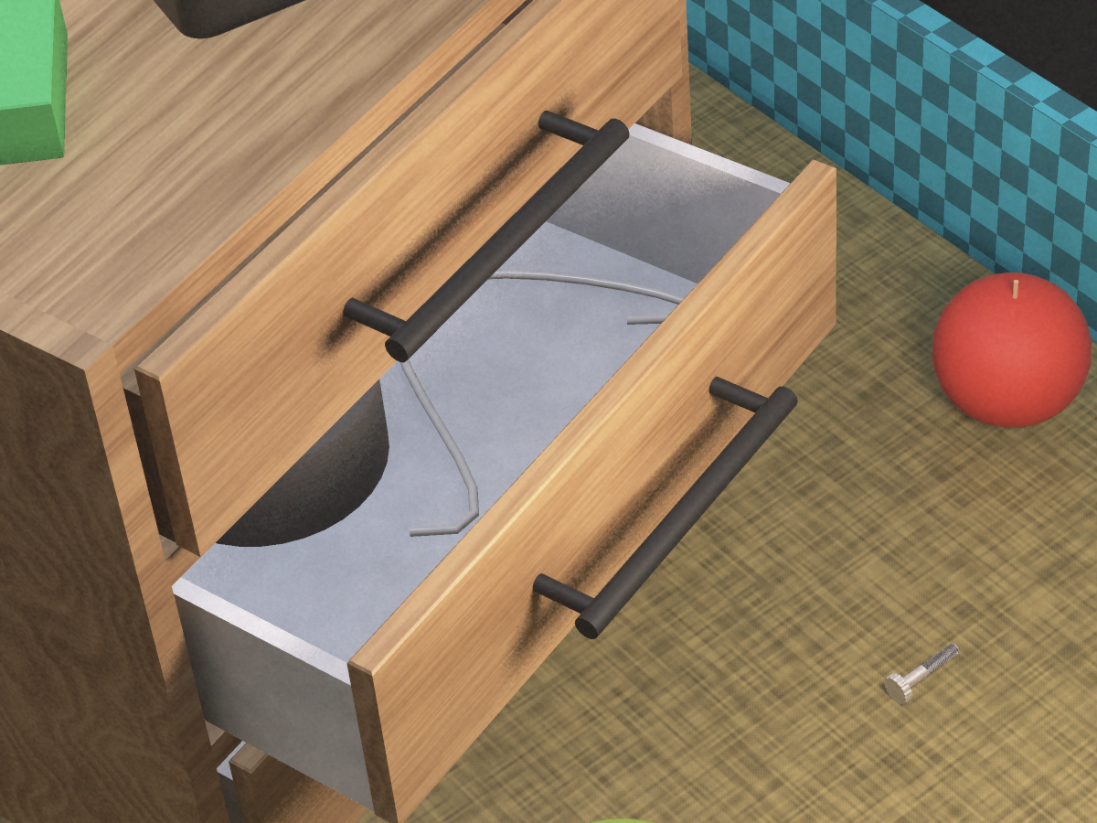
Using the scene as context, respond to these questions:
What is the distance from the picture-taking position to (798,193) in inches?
47.81

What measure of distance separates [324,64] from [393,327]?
10.7 centimetres

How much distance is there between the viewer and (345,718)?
1.081m

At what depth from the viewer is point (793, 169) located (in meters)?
1.567

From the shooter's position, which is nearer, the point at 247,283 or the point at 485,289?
the point at 247,283

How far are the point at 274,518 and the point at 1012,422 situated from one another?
0.391m

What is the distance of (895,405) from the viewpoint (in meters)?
1.434

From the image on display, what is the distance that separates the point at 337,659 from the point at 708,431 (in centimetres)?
22.4

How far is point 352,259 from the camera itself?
1.075m

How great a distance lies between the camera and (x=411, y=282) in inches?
44.01

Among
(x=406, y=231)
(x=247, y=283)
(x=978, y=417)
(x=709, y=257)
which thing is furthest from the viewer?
(x=978, y=417)

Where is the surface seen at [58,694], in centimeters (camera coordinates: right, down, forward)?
(-20.1, 11.6, 116.5)

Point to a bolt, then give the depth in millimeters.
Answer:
(905, 683), 1290 millimeters

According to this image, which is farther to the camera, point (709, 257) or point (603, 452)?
point (709, 257)

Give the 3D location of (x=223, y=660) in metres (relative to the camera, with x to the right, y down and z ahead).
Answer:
(-0.127, 0.098, 1.112)

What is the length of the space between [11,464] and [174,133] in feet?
0.453

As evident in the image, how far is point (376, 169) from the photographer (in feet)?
3.509

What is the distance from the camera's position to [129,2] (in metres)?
1.127
